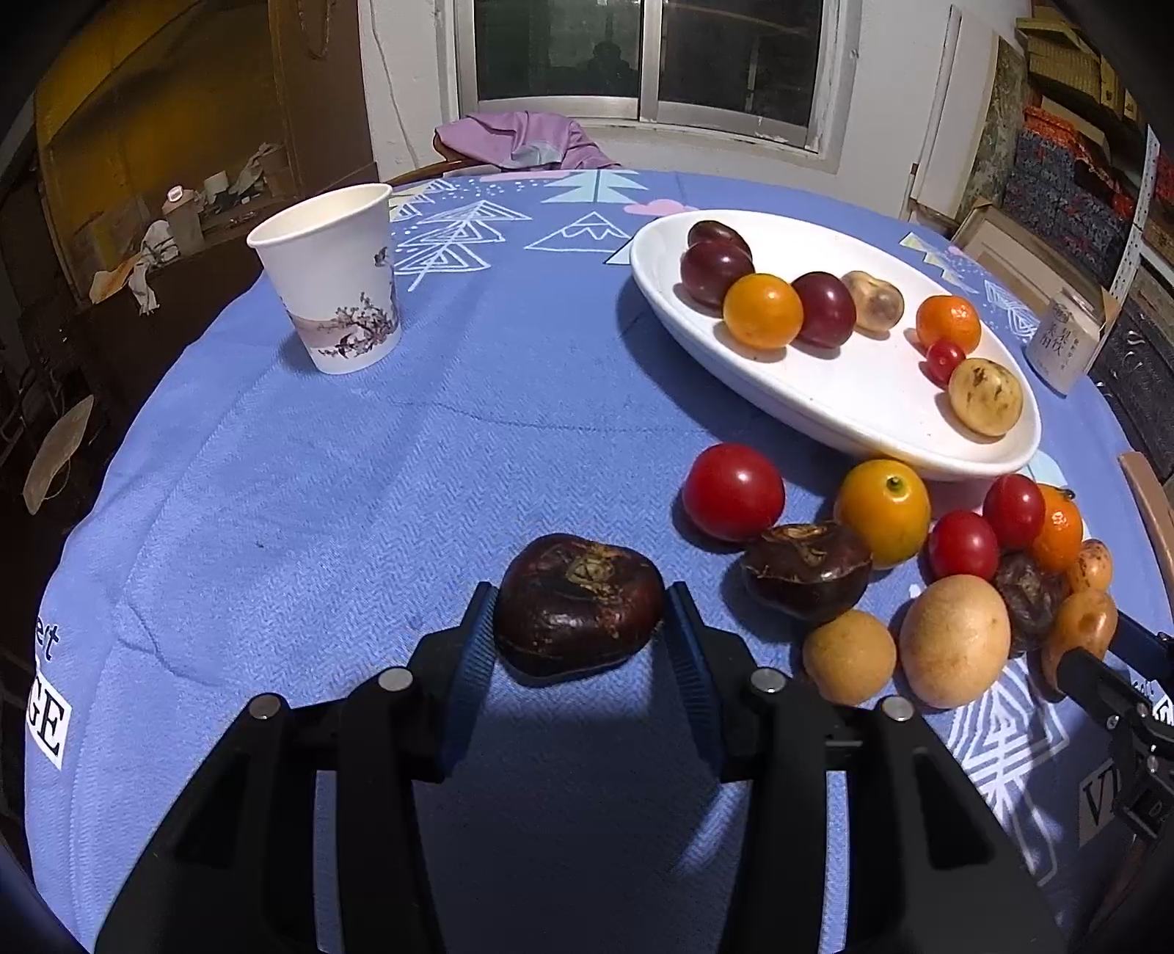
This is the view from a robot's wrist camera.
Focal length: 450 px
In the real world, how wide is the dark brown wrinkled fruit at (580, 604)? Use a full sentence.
A gripper closing on the dark brown wrinkled fruit at (580, 604) needs an opening of about 1.6 inches.
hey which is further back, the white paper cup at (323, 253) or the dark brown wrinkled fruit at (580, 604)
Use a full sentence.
Of the white paper cup at (323, 253) and the dark brown wrinkled fruit at (580, 604), the one with the larger depth is the white paper cup.
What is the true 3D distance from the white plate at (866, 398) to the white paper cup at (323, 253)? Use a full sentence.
In the real scene, the white plate at (866, 398) and the white paper cup at (323, 253) are separated by 10.0 inches, point to point.
